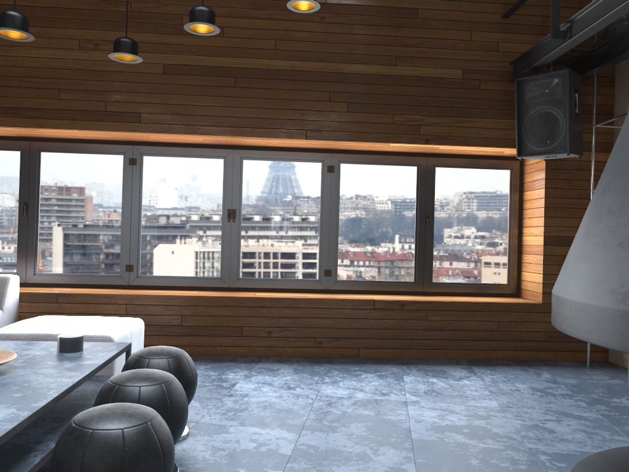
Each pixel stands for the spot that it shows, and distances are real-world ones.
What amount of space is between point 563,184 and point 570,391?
1.99m

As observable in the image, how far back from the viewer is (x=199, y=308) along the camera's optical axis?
4834 mm

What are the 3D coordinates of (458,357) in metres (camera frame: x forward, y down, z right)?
(5.00, 1.12, 1.32)

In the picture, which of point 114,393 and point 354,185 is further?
point 354,185

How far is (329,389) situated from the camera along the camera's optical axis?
3862mm

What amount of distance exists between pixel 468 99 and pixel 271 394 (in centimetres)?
318

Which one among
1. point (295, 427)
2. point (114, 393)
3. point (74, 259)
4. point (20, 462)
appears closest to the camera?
point (20, 462)

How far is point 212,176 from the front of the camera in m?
5.32

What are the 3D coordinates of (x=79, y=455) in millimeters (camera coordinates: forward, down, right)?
(1695, 687, -731)

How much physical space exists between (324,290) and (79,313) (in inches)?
88.1

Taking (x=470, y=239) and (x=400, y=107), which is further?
(x=470, y=239)

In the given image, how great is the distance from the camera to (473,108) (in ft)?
16.5

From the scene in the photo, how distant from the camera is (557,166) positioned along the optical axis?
5.08 metres

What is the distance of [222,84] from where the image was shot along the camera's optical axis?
486 cm

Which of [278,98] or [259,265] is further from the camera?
[259,265]

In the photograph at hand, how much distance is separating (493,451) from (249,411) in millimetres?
1419

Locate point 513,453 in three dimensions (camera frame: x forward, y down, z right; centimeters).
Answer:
(276, 111, 101)

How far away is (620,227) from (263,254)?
14.2ft

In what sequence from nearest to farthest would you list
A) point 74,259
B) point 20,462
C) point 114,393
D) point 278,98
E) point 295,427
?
point 20,462 < point 114,393 < point 295,427 < point 278,98 < point 74,259

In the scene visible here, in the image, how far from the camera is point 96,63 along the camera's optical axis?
4788 mm

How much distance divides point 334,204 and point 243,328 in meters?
1.50

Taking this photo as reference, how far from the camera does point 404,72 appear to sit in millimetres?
4978

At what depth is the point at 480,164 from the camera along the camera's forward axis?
5.49 meters
